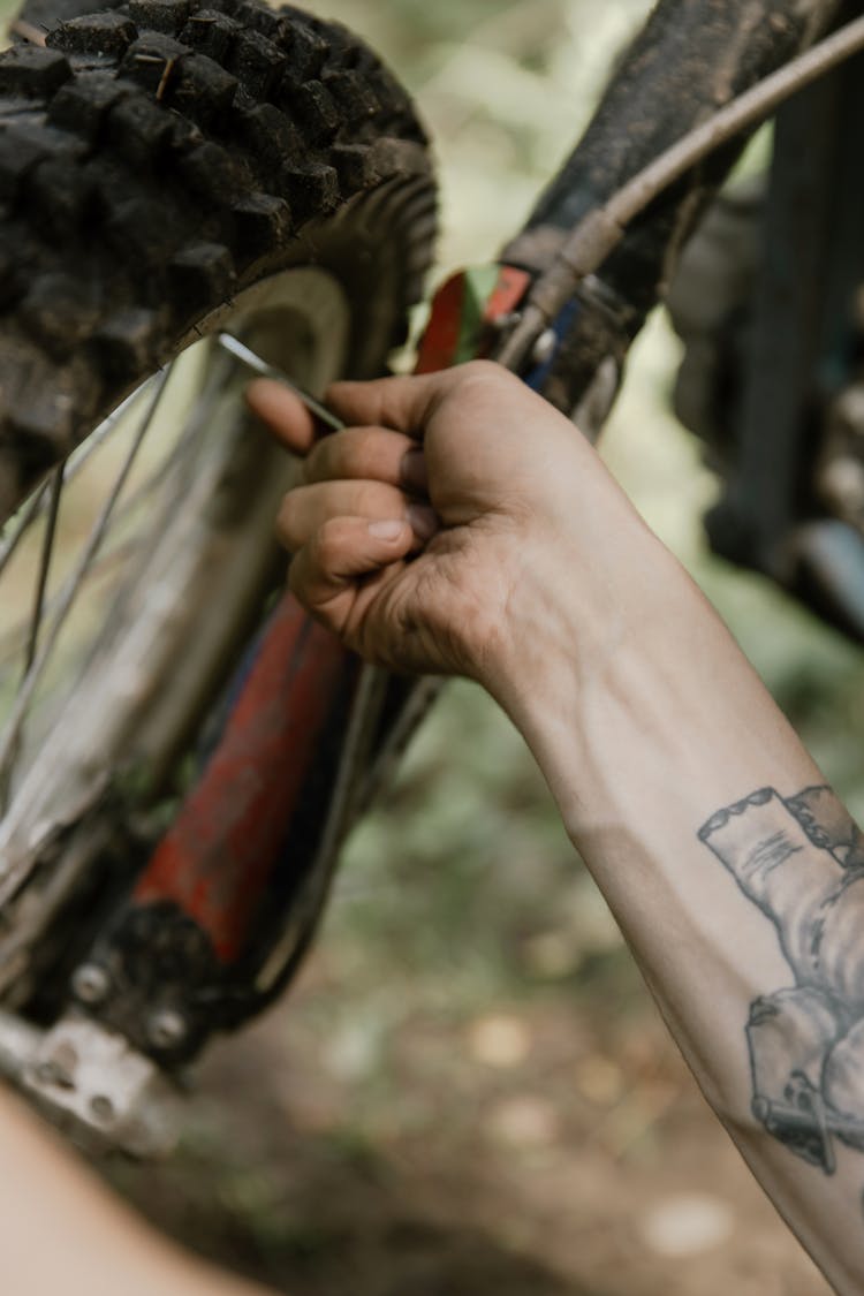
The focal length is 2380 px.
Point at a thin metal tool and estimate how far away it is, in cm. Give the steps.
Pixel: (279, 377)
Opposite edges: (218, 333), (343, 426)
Apparent span = √((343 − 218)² + (426 − 333)²) = 156 px
Physical span ≈ 4.5 cm
Distance from the camera = focal length × physical span / apparent span = 2380 × 4.5 / 156 = 68.7 cm
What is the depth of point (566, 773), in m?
0.610
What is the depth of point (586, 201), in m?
0.681
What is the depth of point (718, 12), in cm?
70.0
